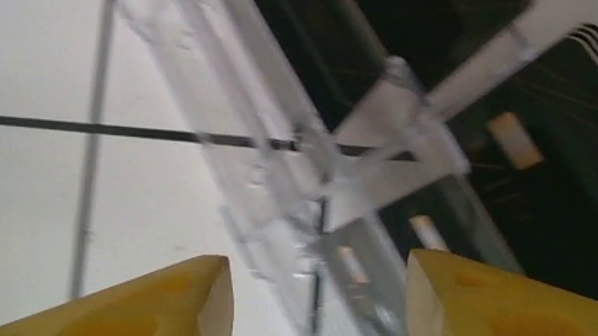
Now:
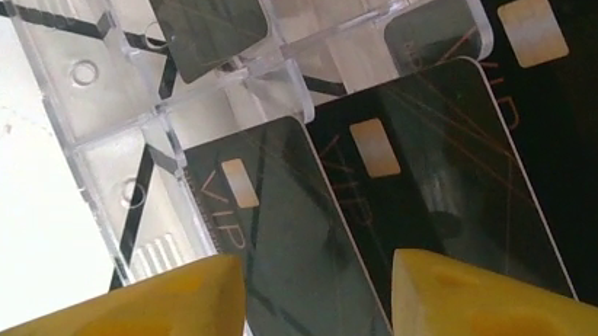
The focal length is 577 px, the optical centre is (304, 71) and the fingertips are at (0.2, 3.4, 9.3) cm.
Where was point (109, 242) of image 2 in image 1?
[289, 311]
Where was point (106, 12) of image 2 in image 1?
[260, 129]
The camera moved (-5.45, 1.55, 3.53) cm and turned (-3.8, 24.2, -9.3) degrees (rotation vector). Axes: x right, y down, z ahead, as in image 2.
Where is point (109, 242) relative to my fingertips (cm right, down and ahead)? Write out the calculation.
Match in image 1: (289, 311)
Lens distortion: small
Without the rotation = (289, 311) rotated by (3.8, -24.2, 9.3) degrees = (-10, 266)
Disparity in x = -10 − 109 = -119 px
Pixels from centre = -10 − 304 = -314 px
Depth = (focal length × move right − pixels from centre × move ahead) ÷ disparity = (577 × (-5.45) − (-314) × 3.53) ÷ (-119) = (-3144.65 − (-1108.42)) ÷ (-119) = -2036.23 ÷ (-119) = 17.1 cm
Right of the camera = (x − centre x) × depth ÷ focal length = (109 − 304) × 17.1 ÷ 577 = -5.8 cm
Down from the camera = (y − centre y) × depth ÷ focal length = (242 − 71) × 17.1 ÷ 577 = 5.1 cm
From the fingertips = (right, down, depth) − fingertips = (-5.8, 5.1, 17.1) − (0.2, 3.4, 9.3) = (-6.0, 1.7, 7.8) cm
Between the fingers? no
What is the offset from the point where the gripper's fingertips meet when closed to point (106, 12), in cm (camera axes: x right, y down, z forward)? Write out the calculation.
Match in image 1: (260, 129)
Lens distortion: small
Without the rotation = (260, 129) rotated by (3.8, -24.2, 9.3) degrees = (-15, 65)
Disparity in x = -15 − 106 = -121 px
Pixels from centre = -15 − 304 = -319 px
Depth = (focal length × move right − pixels from centre × move ahead) ÷ disparity = (577 × (-5.45) − (-319) × 3.53) ÷ (-121) = (-3144.65 − (-1126.07)) ÷ (-121) = -2018.58 ÷ (-121) = 16.7 cm
Right of the camera = (x − centre x) × depth ÷ focal length = (106 − 304) × 16.7 ÷ 577 = -5.7 cm
Down from the camera = (y − centre y) × depth ÷ focal length = (12 − 71) × 16.7 ÷ 577 = -1.7 cm
From the fingertips = (right, down, depth) − fingertips = (-5.7, -1.7, 16.7) − (0.2, 3.4, 9.3) = (-5.9, -5.1, 7.4) cm
Between the fingers? no
